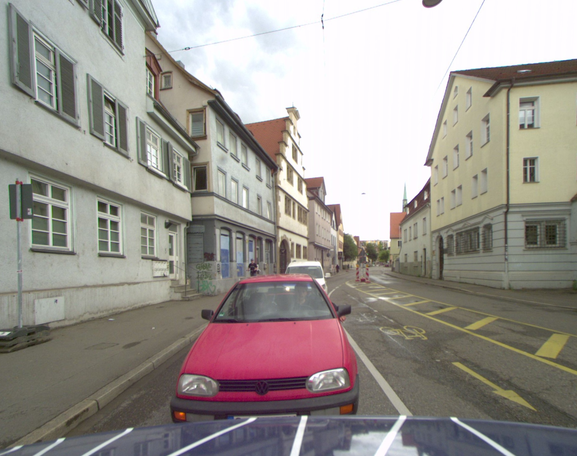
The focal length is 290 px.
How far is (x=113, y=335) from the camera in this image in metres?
6.69

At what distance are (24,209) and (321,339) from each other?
588cm

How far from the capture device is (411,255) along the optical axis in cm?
3479

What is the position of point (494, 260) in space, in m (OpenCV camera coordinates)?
(11.75, 1.83, 15.79)

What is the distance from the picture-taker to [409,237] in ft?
119

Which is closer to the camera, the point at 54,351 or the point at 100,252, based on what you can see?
the point at 54,351

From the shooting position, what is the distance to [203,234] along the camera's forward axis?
1464cm

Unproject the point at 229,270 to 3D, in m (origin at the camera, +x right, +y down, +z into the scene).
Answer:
(-3.18, 2.38, 16.07)

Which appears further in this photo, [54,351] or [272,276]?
[272,276]

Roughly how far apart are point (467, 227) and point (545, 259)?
5.33 meters

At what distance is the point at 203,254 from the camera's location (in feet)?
47.8

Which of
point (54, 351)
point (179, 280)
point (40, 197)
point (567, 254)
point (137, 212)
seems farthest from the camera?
point (567, 254)

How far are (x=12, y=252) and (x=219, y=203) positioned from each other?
9495 mm

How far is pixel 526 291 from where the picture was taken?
1417cm

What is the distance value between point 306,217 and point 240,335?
31.7m

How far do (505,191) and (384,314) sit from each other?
37.2 ft

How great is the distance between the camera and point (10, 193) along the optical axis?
559 centimetres

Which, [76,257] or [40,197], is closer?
[40,197]

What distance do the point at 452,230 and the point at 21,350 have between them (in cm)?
2427

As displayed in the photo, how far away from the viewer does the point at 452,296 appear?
13735mm

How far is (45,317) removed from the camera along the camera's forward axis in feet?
21.0

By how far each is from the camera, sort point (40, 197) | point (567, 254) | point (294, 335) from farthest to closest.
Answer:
point (567, 254) → point (40, 197) → point (294, 335)

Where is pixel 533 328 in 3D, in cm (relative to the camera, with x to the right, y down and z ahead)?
(608, 247, 658)
